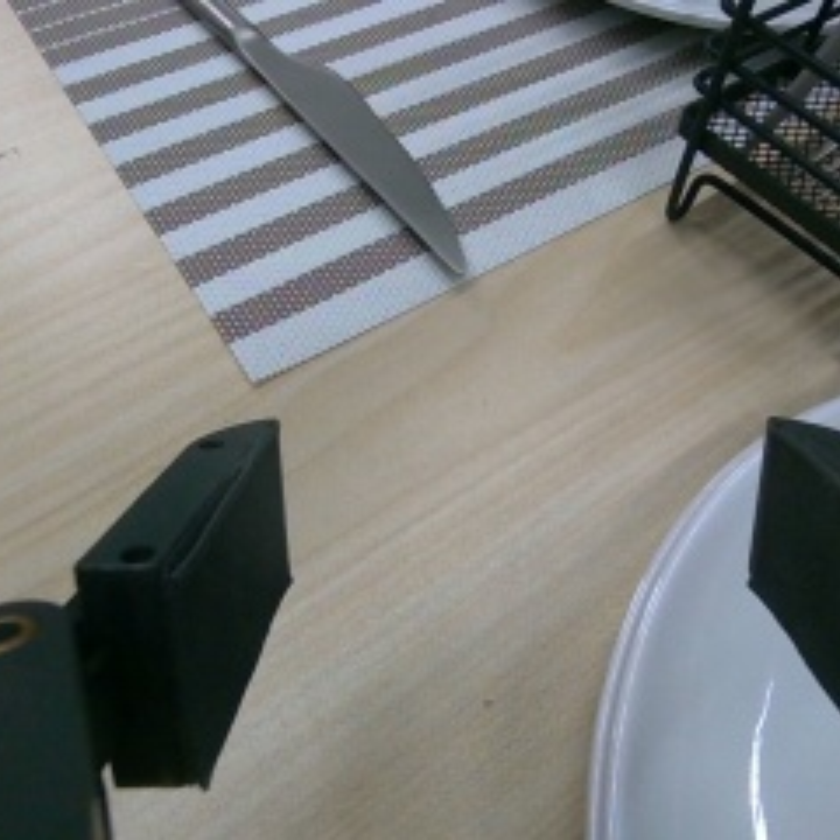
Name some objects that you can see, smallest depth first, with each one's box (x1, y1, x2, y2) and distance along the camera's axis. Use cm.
1. silver knife: [182, 0, 466, 273], 23.5 cm
2. striped placemat: [10, 0, 704, 382], 24.1 cm

